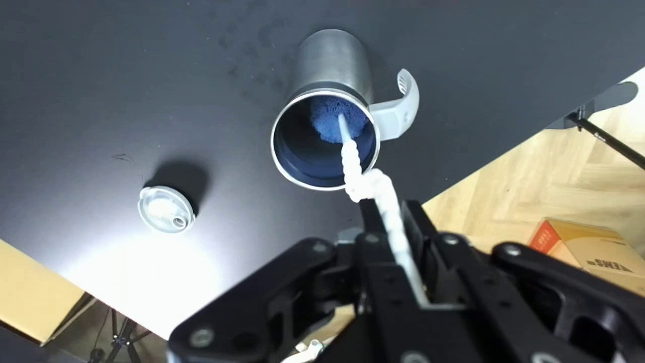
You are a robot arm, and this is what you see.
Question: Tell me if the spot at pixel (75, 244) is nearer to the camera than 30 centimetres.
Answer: no

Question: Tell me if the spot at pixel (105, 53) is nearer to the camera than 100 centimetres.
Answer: yes

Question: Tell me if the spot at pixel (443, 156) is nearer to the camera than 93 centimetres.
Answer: yes

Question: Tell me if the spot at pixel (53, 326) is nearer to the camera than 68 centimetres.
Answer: no

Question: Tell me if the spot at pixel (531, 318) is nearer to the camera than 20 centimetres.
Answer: yes

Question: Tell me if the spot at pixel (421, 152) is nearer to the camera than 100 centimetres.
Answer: yes

